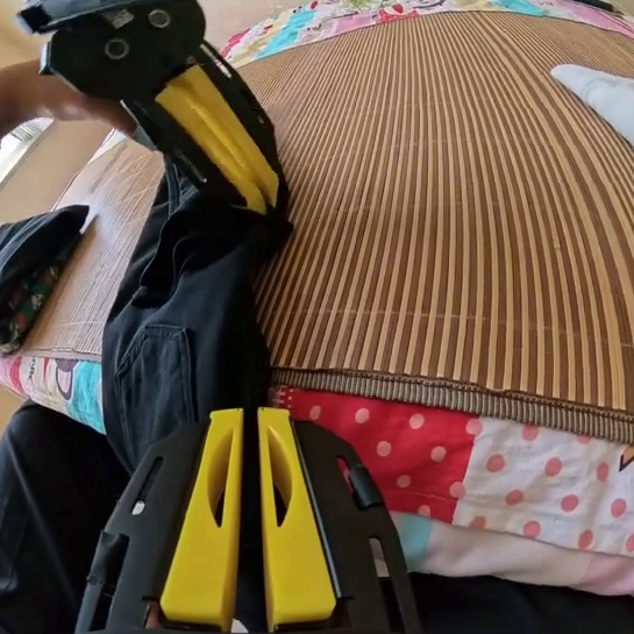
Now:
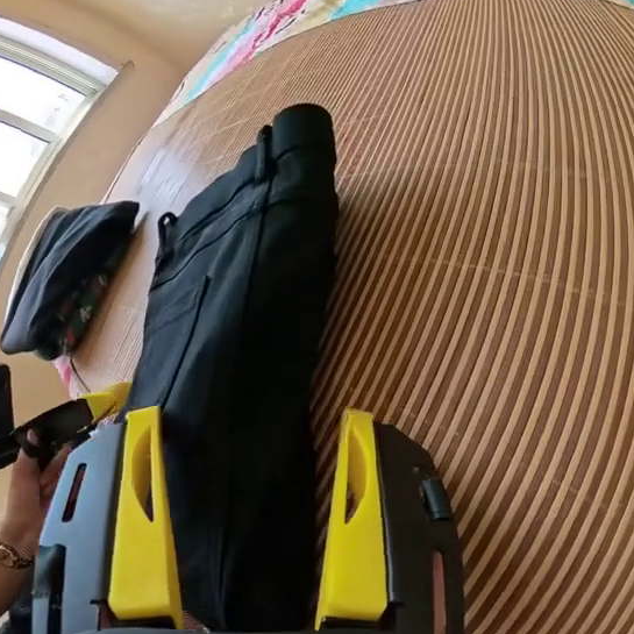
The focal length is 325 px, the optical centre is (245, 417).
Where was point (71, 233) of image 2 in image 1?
[24, 231]
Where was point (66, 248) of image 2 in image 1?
[20, 240]
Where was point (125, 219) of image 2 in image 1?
[76, 215]
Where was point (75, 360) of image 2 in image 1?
[20, 353]
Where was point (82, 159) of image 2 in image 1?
[16, 197]
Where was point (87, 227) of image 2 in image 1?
[40, 223]
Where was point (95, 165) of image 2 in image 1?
[29, 203]
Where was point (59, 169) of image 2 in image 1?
out of view
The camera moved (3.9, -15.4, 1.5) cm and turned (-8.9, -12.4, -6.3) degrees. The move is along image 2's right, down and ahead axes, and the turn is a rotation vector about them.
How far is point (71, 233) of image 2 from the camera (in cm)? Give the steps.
Same point in image 1: (24, 231)
Lens distortion: too large to triangulate
Estimated depth ≈ 53.3 cm
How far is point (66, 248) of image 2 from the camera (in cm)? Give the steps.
Same point in image 1: (20, 240)
Lens distortion: too large to triangulate
Estimated depth ≈ 51.4 cm
